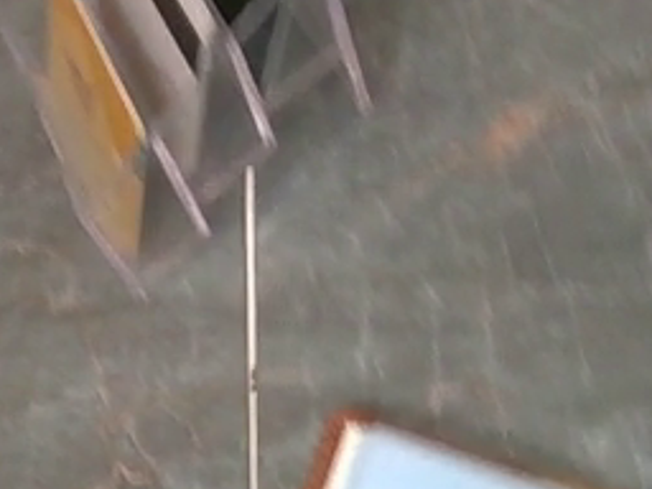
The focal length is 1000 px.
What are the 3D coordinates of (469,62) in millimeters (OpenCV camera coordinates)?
(40, -50, 286)

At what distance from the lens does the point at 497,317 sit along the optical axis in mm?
257

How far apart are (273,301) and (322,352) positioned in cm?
2.4

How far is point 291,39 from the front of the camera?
0.274 metres

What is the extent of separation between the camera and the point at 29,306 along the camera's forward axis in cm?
34.2

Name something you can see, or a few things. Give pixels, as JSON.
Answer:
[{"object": "card", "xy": [253, 408]}]

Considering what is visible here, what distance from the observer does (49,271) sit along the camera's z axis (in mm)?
342

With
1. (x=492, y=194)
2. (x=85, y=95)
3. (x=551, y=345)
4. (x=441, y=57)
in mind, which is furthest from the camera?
(x=85, y=95)

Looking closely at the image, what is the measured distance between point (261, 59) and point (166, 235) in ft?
0.254

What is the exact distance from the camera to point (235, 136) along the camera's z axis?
29.1 centimetres

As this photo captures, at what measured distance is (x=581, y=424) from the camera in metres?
0.238

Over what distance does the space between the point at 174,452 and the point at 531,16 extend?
6.31 inches

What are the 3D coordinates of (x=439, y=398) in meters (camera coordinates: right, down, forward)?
(0.029, 0.040, 0.257)

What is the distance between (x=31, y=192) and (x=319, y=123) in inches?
4.72

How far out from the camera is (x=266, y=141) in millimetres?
298

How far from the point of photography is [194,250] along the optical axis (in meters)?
0.313

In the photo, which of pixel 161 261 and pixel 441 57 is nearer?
pixel 441 57

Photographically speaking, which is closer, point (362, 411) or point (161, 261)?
point (362, 411)
